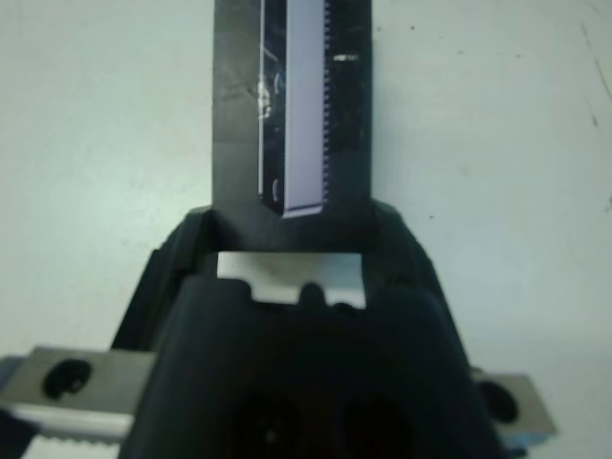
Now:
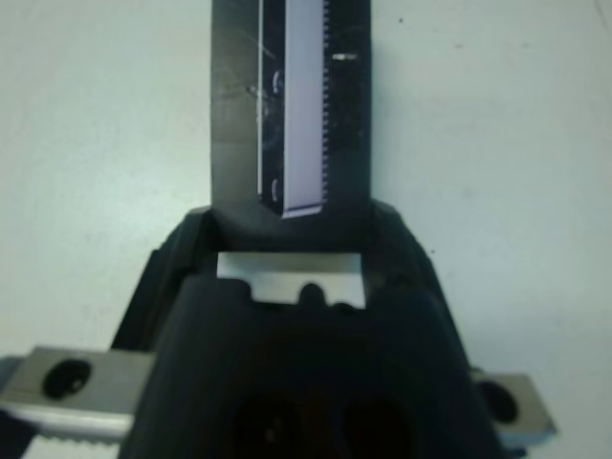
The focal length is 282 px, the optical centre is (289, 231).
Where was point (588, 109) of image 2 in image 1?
[576, 108]
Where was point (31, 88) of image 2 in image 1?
[99, 47]
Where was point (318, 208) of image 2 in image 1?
moved
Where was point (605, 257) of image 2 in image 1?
[587, 231]
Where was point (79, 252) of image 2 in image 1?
[130, 184]
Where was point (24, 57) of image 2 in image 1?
[94, 21]
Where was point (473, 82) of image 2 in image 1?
[478, 77]
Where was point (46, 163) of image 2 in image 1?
[108, 109]
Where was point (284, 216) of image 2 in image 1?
moved
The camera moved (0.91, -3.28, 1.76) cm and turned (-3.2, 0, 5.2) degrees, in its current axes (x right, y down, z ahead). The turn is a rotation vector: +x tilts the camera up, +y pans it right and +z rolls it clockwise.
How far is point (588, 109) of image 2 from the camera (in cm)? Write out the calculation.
Match in image 1: (576, 108)
Lens distortion: too large to triangulate
Depth ≈ 13.3 cm
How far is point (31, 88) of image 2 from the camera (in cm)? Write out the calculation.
Match in image 1: (99, 47)
Lens distortion: too large to triangulate
Depth ≈ 13.3 cm
